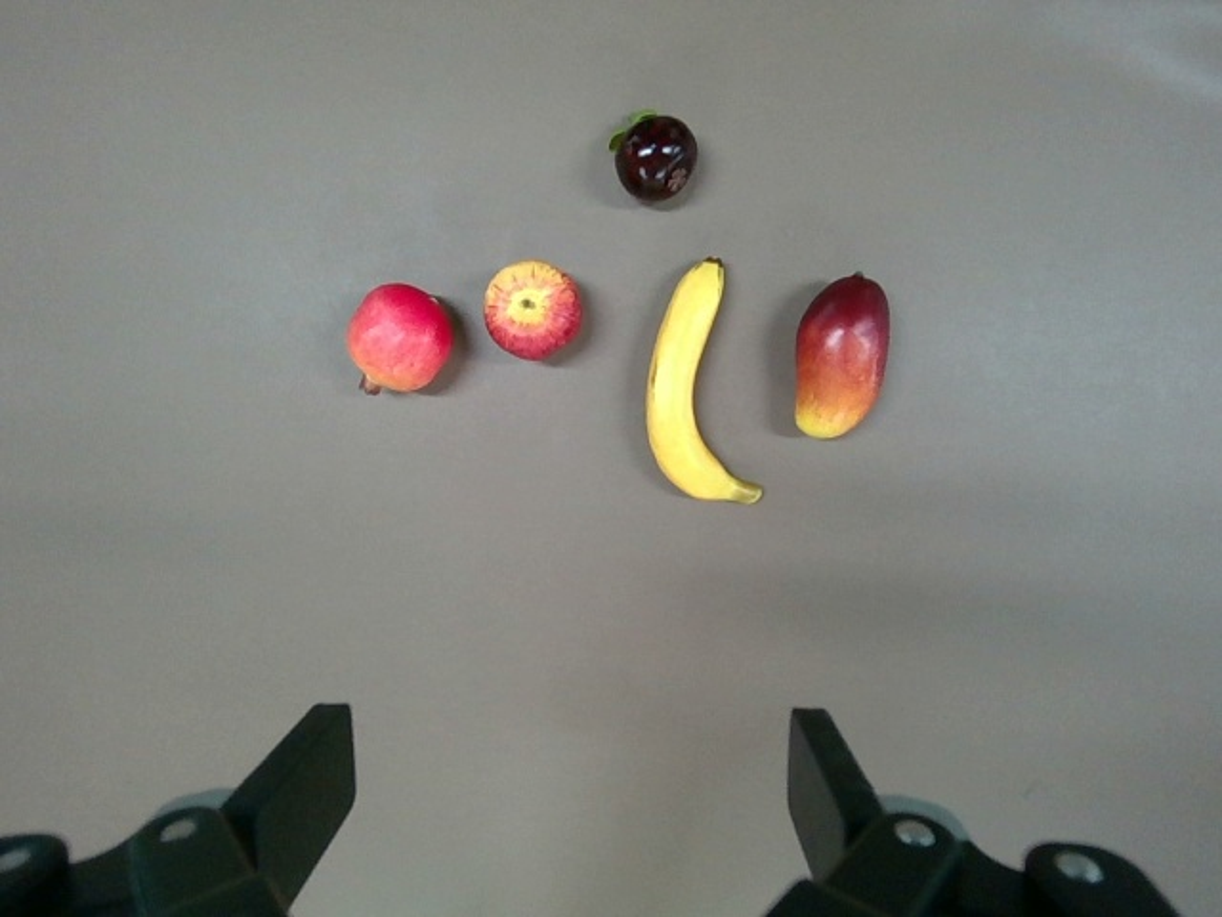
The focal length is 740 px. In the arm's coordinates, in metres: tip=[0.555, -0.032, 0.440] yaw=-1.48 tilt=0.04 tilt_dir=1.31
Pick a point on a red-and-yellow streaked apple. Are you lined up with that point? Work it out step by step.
Red-and-yellow streaked apple: pixel (533, 310)
Spot straight below the gripper: (627, 502)
Error right in the picture ~ -0.063 m
Error up in the picture ~ 0.148 m
Picture right, in the arm's axes = (cos(yaw), sin(yaw)) = (cos(-1.48), sin(-1.48)) = (0.091, -0.996)
Picture up, in the arm's axes = (-sin(yaw), cos(yaw)) = (0.996, 0.091)
Move = error right * picture right + error up * picture up = -0.063 * (0.091, -0.996) + 0.148 * (0.996, 0.091) = (0.142, 0.076) m
Target = tip + move = (0.555, -0.032) + (0.142, 0.076) = (0.697, 0.044) m
Distance to move = sqrt(0.142**2 + 0.076**2) = 0.161 m
Lined up (within 0.02 m)? 0.161 >= 0.02, so no
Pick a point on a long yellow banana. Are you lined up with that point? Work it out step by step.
Long yellow banana: pixel (682, 383)
Spot straight below the gripper: (627, 502)
Error right in the picture ~ 0.044 m
Error up in the picture ~ 0.095 m
Picture right, in the arm's axes = (cos(yaw), sin(yaw)) = (cos(-1.48), sin(-1.48)) = (0.091, -0.996)
Picture up, in the arm's axes = (-sin(yaw), cos(yaw)) = (0.996, 0.091)
Move = error right * picture right + error up * picture up = 0.044 * (0.091, -0.996) + 0.095 * (0.996, 0.091) = (0.099, -0.035) m
Target = tip + move = (0.555, -0.032) + (0.099, -0.035) = (0.654, -0.067) m
Distance to move = sqrt(0.099**2 + (-0.035)**2) = 0.105 m
Lined up (within 0.02 m)? 0.105 >= 0.02, so no
